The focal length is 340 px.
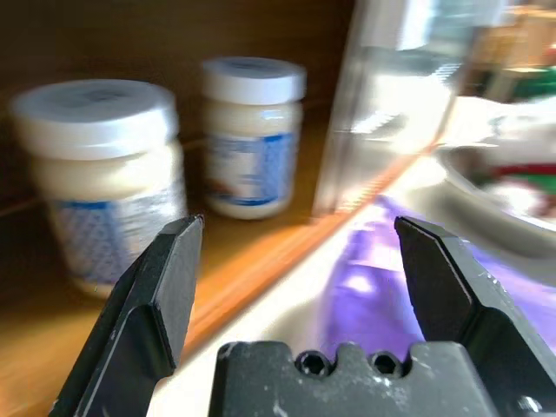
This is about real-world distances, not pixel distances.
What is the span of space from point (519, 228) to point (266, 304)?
8.10 inches

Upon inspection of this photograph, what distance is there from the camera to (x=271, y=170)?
0.229m

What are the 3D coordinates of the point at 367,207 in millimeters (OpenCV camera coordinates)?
(70, -1, 263)

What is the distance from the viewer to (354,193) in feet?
0.890

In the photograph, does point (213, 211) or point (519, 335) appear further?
point (213, 211)

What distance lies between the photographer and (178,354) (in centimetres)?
7.8

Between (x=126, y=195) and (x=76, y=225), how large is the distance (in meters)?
0.029

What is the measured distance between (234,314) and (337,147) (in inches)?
5.09

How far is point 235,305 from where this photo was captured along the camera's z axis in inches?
7.24

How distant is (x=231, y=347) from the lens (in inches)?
2.40

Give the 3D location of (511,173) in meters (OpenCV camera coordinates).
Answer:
(0.194, -0.030, 0.276)

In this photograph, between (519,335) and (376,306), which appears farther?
(376,306)

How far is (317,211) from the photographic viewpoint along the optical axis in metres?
0.252

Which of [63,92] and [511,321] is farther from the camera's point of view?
[63,92]

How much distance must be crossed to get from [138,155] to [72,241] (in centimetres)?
5.6

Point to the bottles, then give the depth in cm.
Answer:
(95, 174), 13.9 cm

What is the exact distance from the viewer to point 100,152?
133 mm

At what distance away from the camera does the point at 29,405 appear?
0.125 metres
